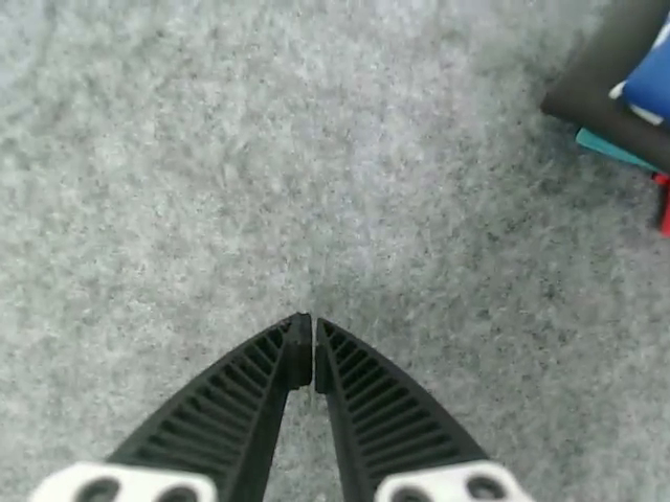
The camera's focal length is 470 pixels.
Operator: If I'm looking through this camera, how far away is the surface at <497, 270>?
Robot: 13.6 cm.
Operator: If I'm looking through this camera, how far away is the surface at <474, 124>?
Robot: 13.8 cm.
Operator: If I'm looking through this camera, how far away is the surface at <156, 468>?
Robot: 7.7 cm.
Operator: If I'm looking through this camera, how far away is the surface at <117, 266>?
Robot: 13.5 cm.
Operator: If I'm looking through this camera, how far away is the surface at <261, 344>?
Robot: 11.7 cm.
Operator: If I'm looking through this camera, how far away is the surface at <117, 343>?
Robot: 13.3 cm.
